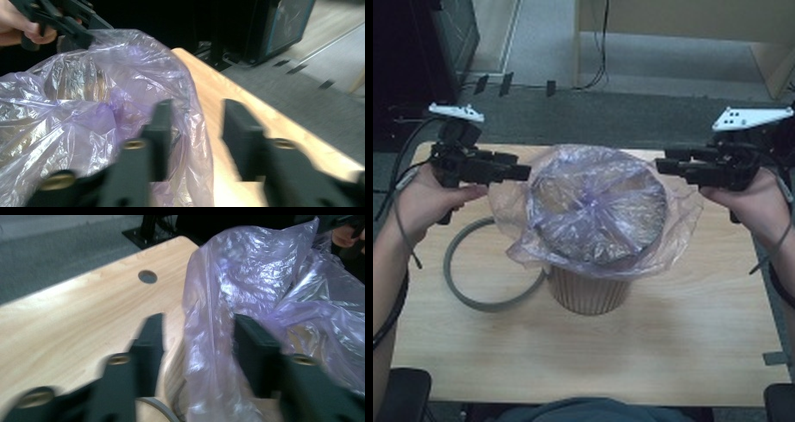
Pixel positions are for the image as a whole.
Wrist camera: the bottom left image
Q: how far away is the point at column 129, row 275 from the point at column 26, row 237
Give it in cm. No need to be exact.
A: Looks like 133 centimeters.
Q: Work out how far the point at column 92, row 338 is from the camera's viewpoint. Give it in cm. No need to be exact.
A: I'd say 34 centimeters.
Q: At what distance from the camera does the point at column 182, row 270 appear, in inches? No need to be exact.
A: Around 21 inches.
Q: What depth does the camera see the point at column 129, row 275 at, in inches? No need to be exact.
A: Roughly 18 inches.
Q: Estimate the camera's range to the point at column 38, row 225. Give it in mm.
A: 1372 millimeters.
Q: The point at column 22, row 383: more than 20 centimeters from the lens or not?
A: Yes.
